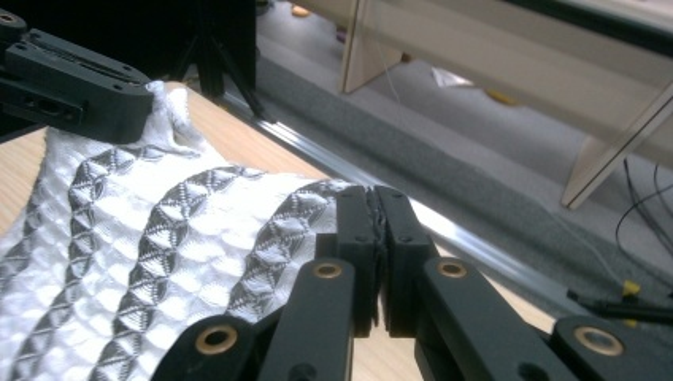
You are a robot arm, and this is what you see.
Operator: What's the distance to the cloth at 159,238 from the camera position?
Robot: 11.5 centimeters
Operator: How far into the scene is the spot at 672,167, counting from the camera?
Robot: 120.7 centimeters
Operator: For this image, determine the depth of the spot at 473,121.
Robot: 183.6 centimeters
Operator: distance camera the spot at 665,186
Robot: 161.1 centimeters
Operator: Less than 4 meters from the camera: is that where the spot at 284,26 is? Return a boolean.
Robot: true
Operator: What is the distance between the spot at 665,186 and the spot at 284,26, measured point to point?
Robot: 229.6 centimeters
